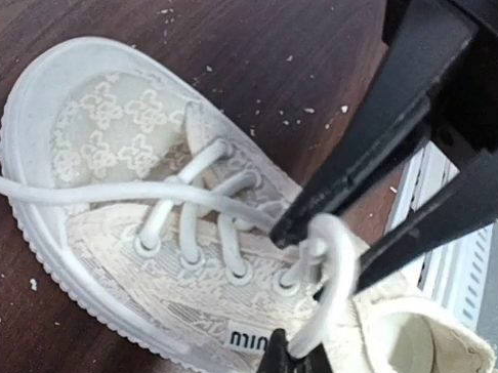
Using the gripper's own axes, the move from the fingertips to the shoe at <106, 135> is 7.1 cm left, 4.9 cm up and 4.6 cm forward.
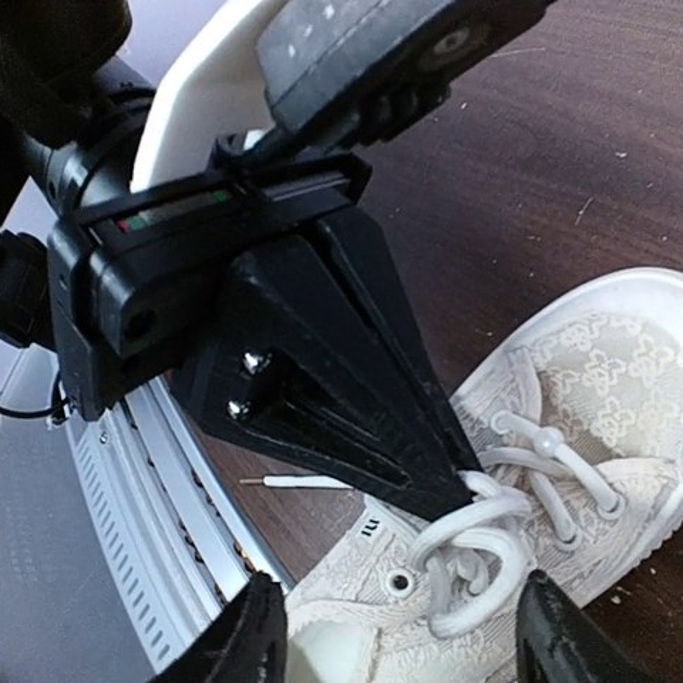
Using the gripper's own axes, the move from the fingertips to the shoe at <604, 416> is 7.1 cm right, 0.0 cm up and 6.9 cm forward.
